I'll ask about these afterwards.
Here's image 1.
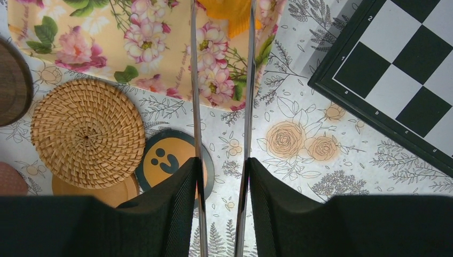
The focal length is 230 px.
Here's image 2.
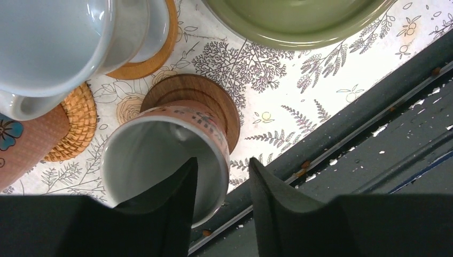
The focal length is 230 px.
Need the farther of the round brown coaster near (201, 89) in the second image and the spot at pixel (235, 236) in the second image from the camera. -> The spot at pixel (235, 236) in the second image.
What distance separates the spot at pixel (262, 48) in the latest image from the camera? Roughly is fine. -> Approx. 19 centimeters.
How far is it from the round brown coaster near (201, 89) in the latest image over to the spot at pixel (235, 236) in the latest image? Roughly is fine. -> Approx. 16 centimeters.
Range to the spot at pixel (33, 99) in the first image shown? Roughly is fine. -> Approx. 22 centimeters.
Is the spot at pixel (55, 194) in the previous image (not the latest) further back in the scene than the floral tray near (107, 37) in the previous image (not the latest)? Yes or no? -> Yes.
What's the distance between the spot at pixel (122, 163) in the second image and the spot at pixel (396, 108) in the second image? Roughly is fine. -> Approx. 22 centimeters.
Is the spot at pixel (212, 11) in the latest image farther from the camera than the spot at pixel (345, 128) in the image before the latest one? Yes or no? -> No.
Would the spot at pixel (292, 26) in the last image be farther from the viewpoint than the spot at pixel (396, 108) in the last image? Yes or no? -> No.
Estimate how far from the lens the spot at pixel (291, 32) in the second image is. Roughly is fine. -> Approx. 17 centimeters.
